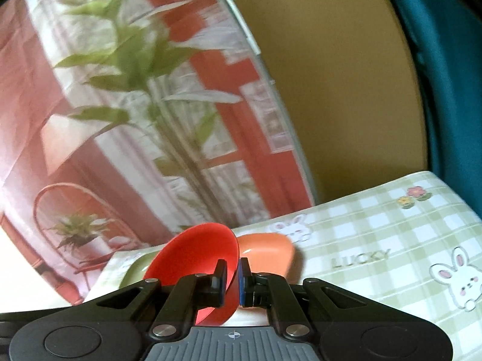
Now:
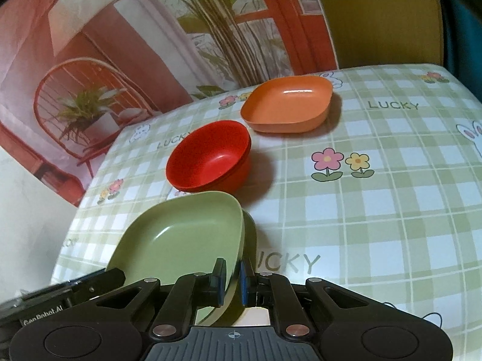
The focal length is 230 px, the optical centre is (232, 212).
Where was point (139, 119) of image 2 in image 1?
[129, 247]
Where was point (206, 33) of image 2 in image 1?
[180, 177]
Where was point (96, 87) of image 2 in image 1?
[88, 213]
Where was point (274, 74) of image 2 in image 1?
[250, 216]
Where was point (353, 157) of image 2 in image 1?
hidden
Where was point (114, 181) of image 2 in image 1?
hidden
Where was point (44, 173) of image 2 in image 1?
[44, 271]
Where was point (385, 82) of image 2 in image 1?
[357, 223]
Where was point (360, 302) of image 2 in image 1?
on the gripper
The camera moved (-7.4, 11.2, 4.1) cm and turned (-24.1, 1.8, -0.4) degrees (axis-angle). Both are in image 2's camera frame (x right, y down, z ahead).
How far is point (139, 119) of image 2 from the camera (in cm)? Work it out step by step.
Same point in image 1: (129, 247)
Lens distortion: too large to triangulate
Estimated depth ≈ 63.4 cm
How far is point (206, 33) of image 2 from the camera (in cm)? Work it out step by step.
Same point in image 1: (180, 177)
Lens distortion: too large to triangulate
Estimated depth ≈ 38.6 cm
